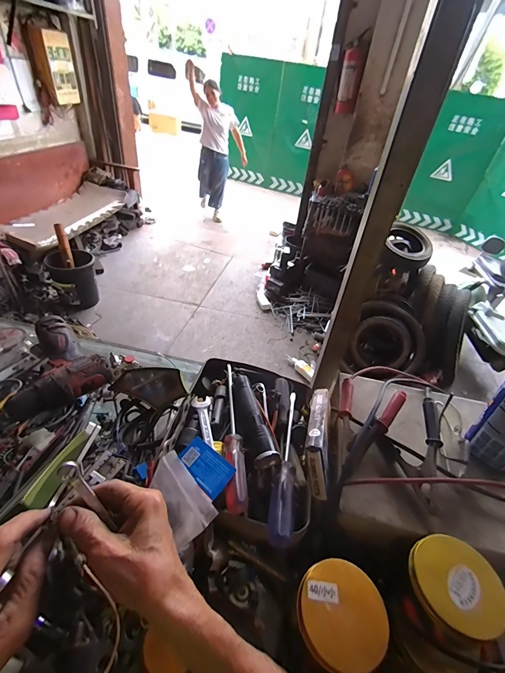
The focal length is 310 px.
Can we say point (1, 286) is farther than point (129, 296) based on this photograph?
No

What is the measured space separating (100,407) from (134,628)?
295 mm

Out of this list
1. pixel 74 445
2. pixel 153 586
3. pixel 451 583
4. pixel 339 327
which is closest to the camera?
pixel 153 586

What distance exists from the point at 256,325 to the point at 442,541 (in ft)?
7.086

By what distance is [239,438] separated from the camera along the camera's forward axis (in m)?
0.411

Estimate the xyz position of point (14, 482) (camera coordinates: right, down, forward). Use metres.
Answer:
(-0.306, 0.188, 0.400)

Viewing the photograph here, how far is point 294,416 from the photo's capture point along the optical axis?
1.629ft

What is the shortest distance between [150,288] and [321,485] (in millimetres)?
2622

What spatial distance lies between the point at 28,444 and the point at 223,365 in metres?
0.297

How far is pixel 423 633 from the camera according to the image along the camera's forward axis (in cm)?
30.5

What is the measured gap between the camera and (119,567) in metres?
0.238

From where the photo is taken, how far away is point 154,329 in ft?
7.375

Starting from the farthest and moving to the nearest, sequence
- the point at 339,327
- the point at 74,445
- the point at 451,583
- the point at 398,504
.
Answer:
the point at 339,327 > the point at 74,445 > the point at 398,504 > the point at 451,583

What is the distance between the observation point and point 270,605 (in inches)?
13.42

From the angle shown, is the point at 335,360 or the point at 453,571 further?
the point at 335,360

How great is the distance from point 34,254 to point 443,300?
2920 millimetres

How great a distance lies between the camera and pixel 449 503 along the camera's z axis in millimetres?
373

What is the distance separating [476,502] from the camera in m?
0.378

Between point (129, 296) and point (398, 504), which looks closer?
point (398, 504)

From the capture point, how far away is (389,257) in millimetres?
2314

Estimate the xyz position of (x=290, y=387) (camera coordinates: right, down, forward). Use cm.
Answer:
(6.4, 8.6, 52.9)

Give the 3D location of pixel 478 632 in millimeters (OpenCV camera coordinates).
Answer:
(201, 263, 276)

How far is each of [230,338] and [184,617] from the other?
210.5cm
